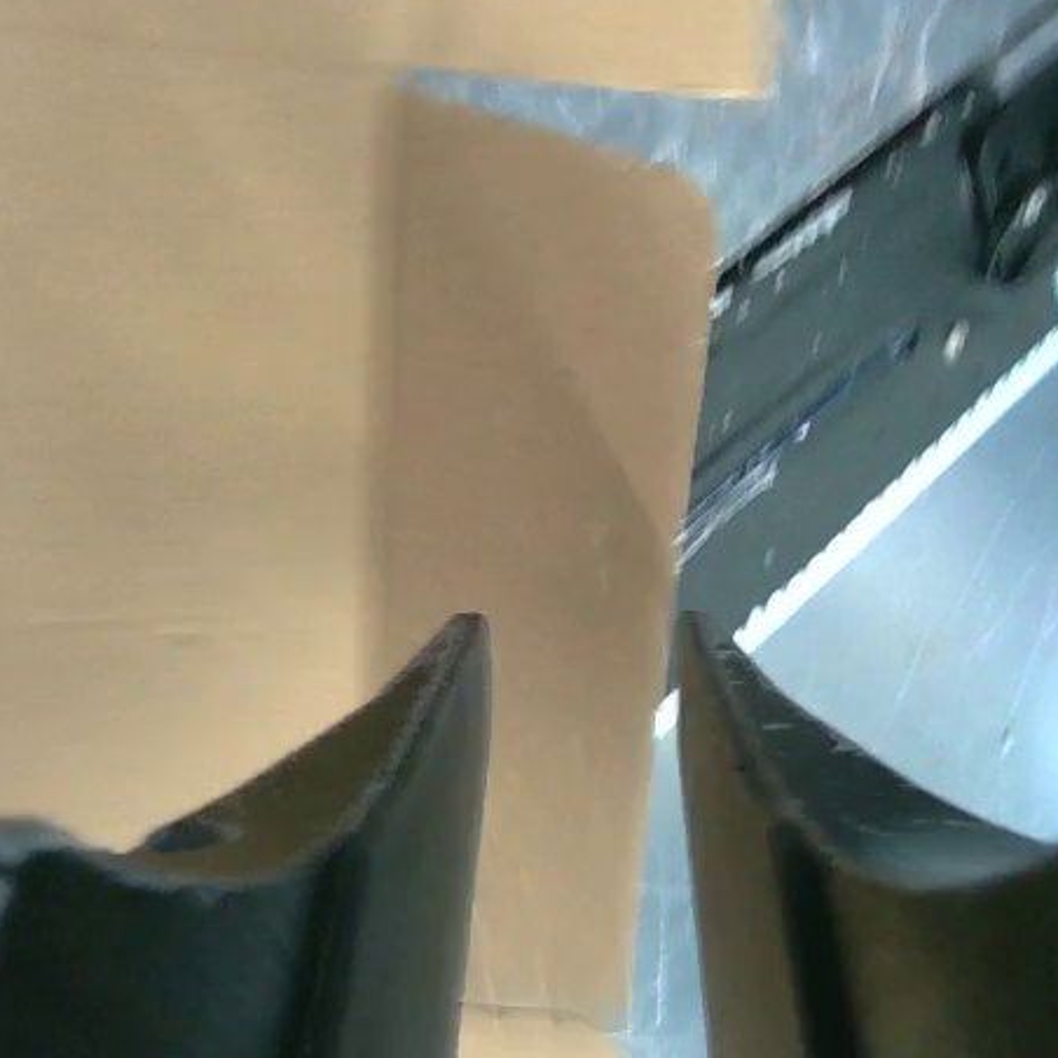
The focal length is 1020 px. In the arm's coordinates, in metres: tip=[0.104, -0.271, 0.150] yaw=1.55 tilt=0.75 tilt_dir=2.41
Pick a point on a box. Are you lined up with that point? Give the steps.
Box: at (143, 349)
Spot straight below the gripper: (301, 418)
Gap right in the image: about -0.034 m
Gap up in the image: about 0.021 m
Image right, in the arm's axes = (cos(yaw), sin(yaw)) = (cos(1.55), sin(1.55)) = (0.021, 1.000)
Image up, in the arm's axes = (-sin(yaw), cos(yaw)) = (-1.000, 0.021)
Move = gap right * image right + gap up * image up = -0.034 * (0.021, 1.000) + 0.021 * (-1.000, 0.021) = (-0.022, -0.034) m
Target = tip + move = (0.104, -0.271) + (-0.022, -0.034) = (0.082, -0.305) m
Distance to move = sqrt((-0.022)^2 + (-0.034)^2) = 0.040 m
Lined up (within 0.02 m)? 0.040 >= 0.02, so no
